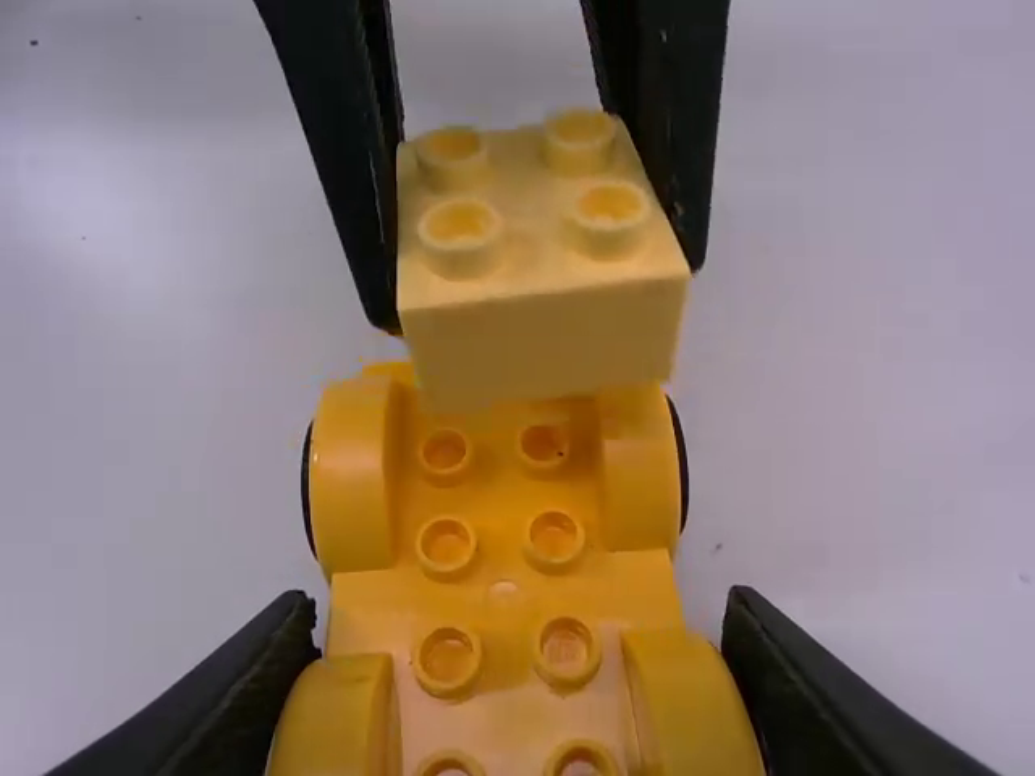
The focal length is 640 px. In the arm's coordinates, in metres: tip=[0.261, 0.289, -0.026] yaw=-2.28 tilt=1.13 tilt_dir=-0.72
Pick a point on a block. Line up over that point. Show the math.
Block: at (544, 275)
Where the gripper would land: (524, 627)
Error right in the image ≈ 0.002 m
Error up in the image ≈ 0.022 m
Image right, in the arm's axes = (cos(yaw), sin(yaw)) = (cos(-2.28), sin(-2.28)) = (-0.651, -0.759)
Image up, in the arm's axes = (-sin(yaw), cos(yaw)) = (0.759, -0.651)
Move = error right · image right + error up · image up = 0.002 · (-0.651, -0.759) + 0.022 · (0.759, -0.651) = (0.015, -0.016) m
Goal = tip + move = (0.261, 0.289) + (0.015, -0.016) = (0.276, 0.273) m
Distance to move = √(0.015² + (-0.016)²) = 0.022 m
Already lined up (within 0.02 m)? 0.022 ≥ 0.02, so no
